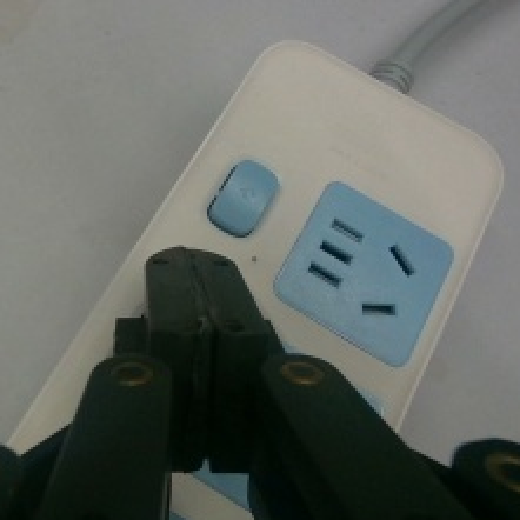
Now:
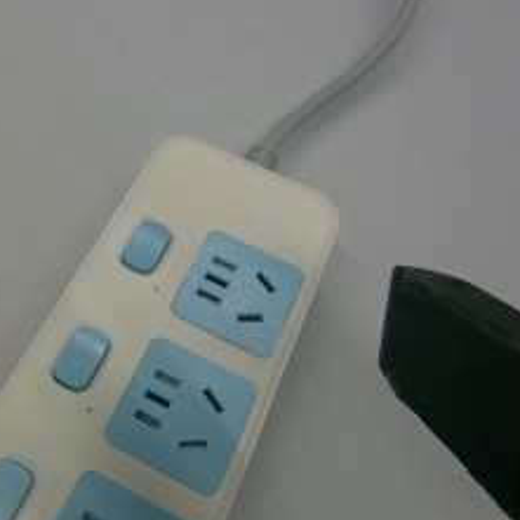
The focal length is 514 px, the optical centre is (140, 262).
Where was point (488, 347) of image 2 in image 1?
on the gripper
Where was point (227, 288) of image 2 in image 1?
[349, 264]
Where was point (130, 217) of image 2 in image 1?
[221, 154]
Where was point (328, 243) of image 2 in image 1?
[487, 208]
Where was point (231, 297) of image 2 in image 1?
[355, 278]
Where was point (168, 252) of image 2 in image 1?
[272, 209]
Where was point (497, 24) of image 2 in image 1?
out of view
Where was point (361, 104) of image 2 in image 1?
[517, 8]
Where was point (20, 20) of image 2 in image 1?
out of view
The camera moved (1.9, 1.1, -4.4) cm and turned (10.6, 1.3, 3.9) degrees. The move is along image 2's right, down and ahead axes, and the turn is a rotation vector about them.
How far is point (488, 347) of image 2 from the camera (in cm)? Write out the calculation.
Match in image 1: it moves with the camera, so can't triangulate
Depth ≈ 7.2 cm
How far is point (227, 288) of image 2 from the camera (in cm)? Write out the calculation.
Match in image 1: (349, 264)
Lens distortion: small
Without the rotation = (349, 264) rotated by (-10.6, -1.3, -3.9) degrees = (342, 346)
Disparity in x = 342 − 227 = 115 px
Pixels from centre = 342 − 140 = 202 px
Depth = (focal length × move right − pixels from centre × move ahead) / disparity = (514 × 1.9 − 202 × (-4.4)) / 115 = (976.6 − (-888.8)) / 115 = 1865.4 / 115 = 16.2 cm
